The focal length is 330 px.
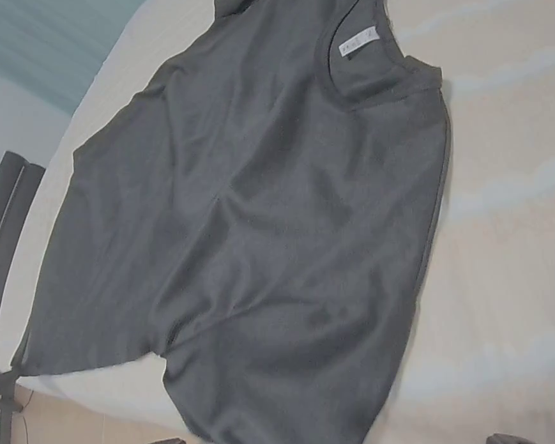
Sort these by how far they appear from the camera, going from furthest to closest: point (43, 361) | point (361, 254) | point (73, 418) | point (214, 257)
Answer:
point (73, 418)
point (43, 361)
point (214, 257)
point (361, 254)

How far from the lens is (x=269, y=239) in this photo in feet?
0.686

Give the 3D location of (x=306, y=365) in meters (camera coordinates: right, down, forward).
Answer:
(0.013, 0.071, 0.153)

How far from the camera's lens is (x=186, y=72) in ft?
1.421

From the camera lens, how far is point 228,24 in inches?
16.43

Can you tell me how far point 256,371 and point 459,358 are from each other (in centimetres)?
10.6

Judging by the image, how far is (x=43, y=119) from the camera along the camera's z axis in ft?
7.340

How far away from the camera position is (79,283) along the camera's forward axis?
388 millimetres

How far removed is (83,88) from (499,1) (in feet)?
8.794

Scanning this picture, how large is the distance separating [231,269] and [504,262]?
161 mm

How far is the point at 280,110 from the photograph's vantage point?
262mm

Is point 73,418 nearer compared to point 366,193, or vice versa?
point 366,193

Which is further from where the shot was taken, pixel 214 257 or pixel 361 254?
pixel 214 257

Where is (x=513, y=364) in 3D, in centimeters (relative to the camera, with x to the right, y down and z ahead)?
(9.6, 5.6, 10.5)

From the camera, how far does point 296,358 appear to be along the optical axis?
0.519 ft

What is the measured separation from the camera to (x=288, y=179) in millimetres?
223

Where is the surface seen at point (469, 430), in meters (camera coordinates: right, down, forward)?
(0.082, 0.089, 0.110)

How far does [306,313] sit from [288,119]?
0.497ft

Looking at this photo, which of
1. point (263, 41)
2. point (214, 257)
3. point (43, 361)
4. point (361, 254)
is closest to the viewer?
point (361, 254)

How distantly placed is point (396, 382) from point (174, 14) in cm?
87.9

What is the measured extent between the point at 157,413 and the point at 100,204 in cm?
30.5

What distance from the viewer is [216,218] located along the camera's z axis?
251 millimetres

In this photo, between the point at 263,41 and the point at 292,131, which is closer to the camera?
the point at 292,131
